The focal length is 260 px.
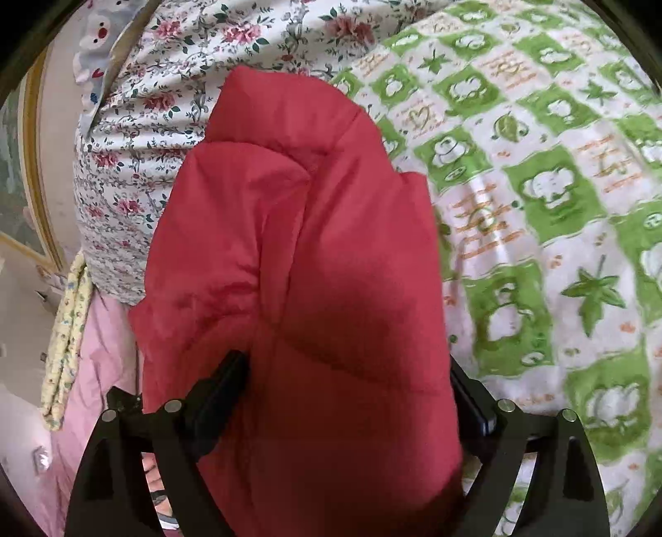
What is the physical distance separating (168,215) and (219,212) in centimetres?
5.1

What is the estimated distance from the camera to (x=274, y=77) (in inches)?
4.00

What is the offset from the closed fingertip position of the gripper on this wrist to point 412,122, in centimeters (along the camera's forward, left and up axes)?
(2.0, -5.4, 15.1)

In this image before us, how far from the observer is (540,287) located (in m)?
0.078

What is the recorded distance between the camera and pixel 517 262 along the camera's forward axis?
0.089 metres

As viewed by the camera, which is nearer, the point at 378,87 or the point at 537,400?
the point at 537,400

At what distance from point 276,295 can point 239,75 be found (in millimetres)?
127

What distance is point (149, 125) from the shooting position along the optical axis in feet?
0.733

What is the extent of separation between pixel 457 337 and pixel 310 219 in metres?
0.082

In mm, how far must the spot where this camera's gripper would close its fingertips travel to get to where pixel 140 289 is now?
746

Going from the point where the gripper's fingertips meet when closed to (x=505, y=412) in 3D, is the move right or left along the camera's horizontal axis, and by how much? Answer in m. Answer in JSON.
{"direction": "right", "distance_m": 0.056}

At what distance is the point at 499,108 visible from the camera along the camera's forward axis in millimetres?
100

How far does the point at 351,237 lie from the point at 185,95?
311 millimetres

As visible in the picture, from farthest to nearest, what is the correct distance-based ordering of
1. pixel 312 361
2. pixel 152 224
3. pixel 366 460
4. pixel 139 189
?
pixel 152 224
pixel 139 189
pixel 312 361
pixel 366 460

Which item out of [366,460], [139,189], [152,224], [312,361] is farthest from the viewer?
[152,224]

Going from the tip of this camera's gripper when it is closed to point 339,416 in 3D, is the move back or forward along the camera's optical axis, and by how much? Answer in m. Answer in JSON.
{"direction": "back", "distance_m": 0.062}

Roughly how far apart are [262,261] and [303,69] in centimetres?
24.5

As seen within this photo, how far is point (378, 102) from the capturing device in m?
0.171

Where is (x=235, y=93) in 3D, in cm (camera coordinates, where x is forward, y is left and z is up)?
(10.4, 5.6, 10.5)

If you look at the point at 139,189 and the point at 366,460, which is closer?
the point at 366,460

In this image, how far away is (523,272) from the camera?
86 mm

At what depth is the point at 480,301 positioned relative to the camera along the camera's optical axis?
100 millimetres

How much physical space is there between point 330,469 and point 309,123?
5.36 inches

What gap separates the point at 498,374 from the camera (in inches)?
3.33

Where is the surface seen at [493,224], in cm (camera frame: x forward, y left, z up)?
(10.0, -7.4, 2.8)

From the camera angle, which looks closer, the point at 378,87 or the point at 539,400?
the point at 539,400

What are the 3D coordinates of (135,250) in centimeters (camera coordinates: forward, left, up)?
(43.8, 45.1, 7.2)
